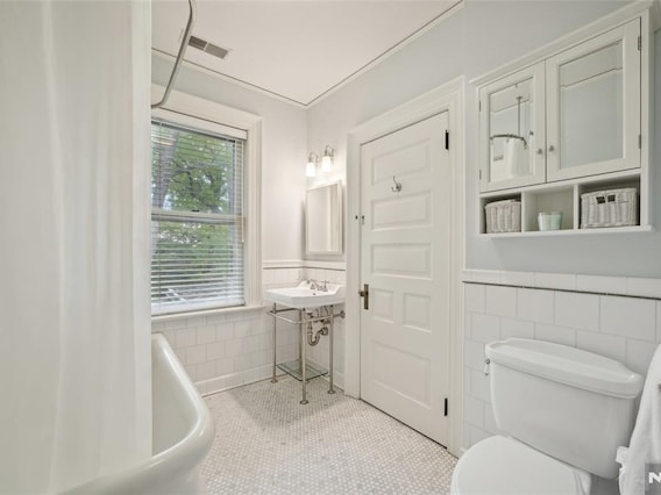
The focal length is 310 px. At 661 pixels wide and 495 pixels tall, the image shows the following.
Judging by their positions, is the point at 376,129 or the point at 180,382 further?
the point at 376,129

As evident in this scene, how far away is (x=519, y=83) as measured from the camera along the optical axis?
1.35 meters

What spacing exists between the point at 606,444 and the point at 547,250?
75 centimetres

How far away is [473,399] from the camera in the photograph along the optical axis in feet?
5.27

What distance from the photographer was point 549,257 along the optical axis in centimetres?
134

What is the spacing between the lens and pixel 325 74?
8.14ft

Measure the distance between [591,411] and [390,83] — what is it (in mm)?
2145

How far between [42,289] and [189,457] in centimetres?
41

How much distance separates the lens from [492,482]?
0.98 m

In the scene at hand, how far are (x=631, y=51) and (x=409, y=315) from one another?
63.3 inches

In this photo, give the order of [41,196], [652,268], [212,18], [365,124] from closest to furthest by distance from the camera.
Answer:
[41,196]
[652,268]
[212,18]
[365,124]

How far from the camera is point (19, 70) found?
49 cm

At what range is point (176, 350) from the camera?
2.42 metres

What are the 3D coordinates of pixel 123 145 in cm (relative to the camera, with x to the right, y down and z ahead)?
(-40, -20, 62)

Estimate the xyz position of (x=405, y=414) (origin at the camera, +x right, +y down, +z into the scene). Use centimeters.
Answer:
(51, 111, 204)

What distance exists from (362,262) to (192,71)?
1996 mm

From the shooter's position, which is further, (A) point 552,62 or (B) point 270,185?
(B) point 270,185

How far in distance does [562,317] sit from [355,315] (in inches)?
56.1

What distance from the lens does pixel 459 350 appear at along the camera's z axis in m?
1.69

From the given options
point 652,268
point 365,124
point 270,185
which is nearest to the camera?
point 652,268

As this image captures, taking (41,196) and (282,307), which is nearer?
(41,196)

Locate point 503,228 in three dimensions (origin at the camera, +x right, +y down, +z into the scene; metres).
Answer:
(0.81, -0.09, 1.41)

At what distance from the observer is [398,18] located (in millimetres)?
1859
